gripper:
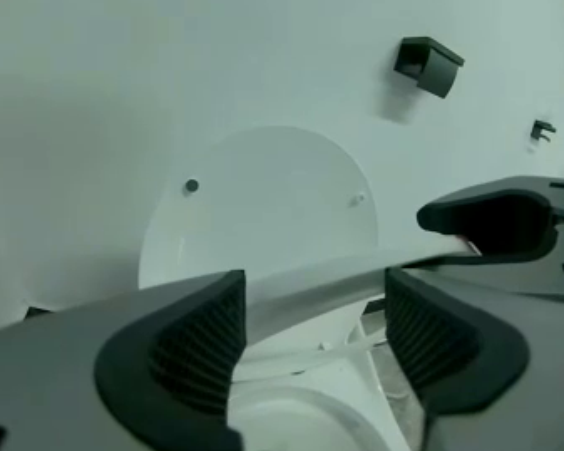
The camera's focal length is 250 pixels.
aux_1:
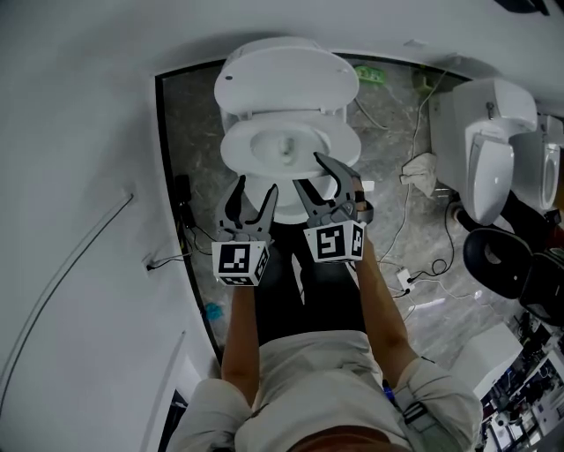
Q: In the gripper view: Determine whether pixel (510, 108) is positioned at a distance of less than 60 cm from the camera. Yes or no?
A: No
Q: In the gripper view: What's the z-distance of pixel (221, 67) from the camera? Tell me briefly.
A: 48.7 cm, roughly.
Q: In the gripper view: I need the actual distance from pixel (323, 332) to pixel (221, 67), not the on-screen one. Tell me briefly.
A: Estimated: 58.9 cm.
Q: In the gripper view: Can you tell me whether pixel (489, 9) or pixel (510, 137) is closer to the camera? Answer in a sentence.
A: That's pixel (489, 9).
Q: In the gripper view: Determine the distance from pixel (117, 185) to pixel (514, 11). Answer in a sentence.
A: That's roughly 155.6 cm.
